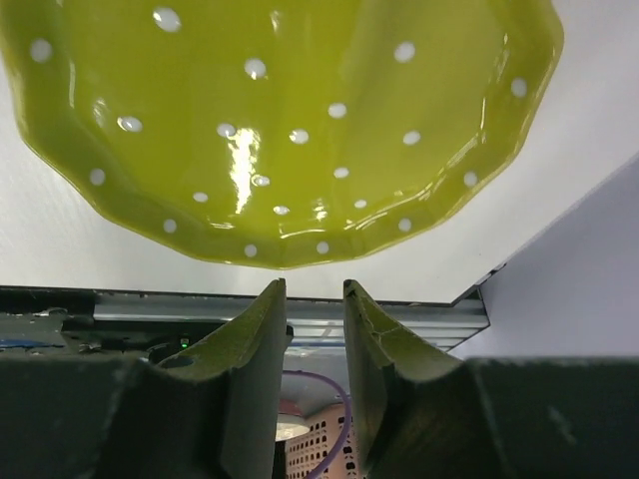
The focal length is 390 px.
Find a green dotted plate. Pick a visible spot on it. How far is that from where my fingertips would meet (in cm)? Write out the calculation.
Where the fingertips would meet: pixel (314, 284), depth: about 14.9 cm
Green dotted plate: pixel (274, 134), depth: about 16.7 cm
Ahead = object depth - fingertip depth = 16.7 - 14.9 = 1.8 cm
Right of the fingertips: about -1.8 cm
Down from the fingertips: about -6.2 cm
Total distance = sqrt(ahead^2 + right^2 + down^2) = sqrt(1.8^2 + (-1.8)^2 + (-6.2)^2) = 6.7 cm
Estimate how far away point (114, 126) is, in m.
0.155
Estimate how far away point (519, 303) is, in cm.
37.8
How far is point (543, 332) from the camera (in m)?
0.348
